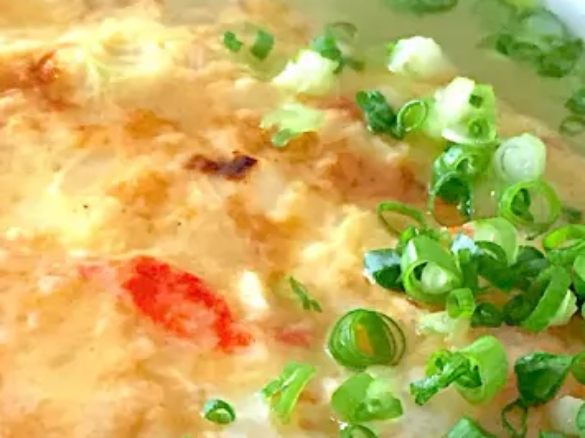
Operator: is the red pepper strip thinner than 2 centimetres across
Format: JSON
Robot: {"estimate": true}
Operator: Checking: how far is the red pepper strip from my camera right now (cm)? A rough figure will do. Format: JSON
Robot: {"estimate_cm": 26}
